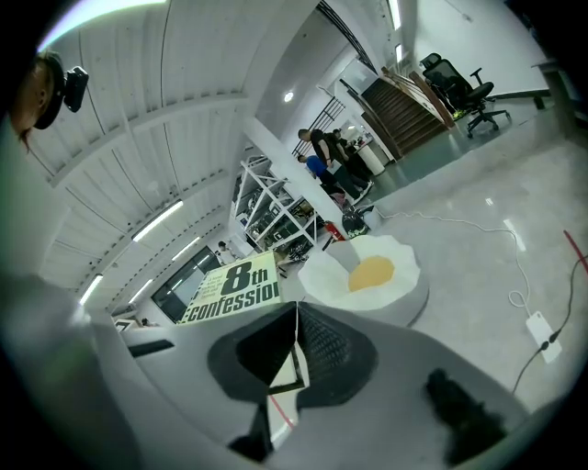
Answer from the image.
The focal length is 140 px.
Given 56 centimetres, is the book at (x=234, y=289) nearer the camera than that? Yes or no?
Yes

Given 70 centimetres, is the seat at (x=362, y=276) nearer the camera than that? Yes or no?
No

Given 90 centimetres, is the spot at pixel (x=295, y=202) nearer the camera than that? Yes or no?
No

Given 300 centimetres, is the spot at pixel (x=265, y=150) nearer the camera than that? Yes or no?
Yes

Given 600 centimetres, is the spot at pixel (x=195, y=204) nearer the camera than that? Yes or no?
Yes

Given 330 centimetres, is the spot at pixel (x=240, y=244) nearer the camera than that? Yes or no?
No

